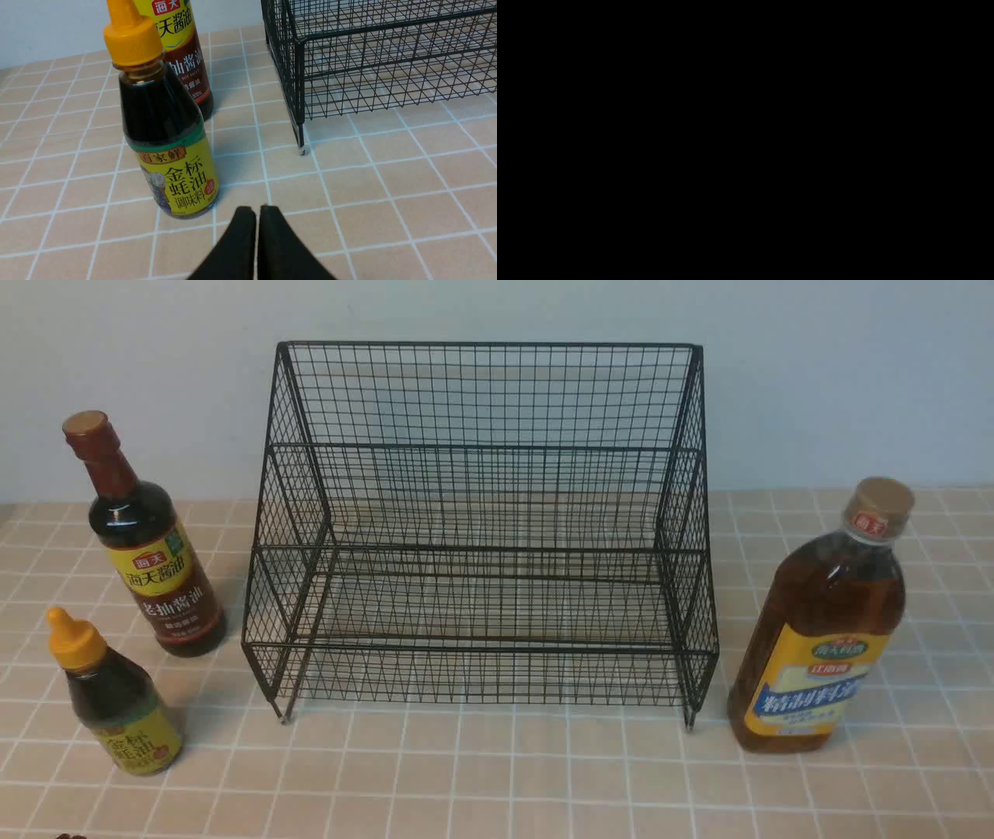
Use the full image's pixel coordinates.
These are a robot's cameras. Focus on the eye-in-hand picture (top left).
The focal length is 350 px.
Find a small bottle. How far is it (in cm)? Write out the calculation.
Location: (167, 128)
Opposite edges: (122, 123), (187, 91)
Span in pixels = sqrt((187 - 122)^2 + (123 - 91)^2) = 72 px
Real span ≈ 4.6 cm
Distance from the camera = focal length * real span / span in pixels = 350 * 4.6 / 72 = 22.4 cm
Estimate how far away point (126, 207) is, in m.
0.297
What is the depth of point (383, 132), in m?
0.336
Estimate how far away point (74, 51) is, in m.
0.534
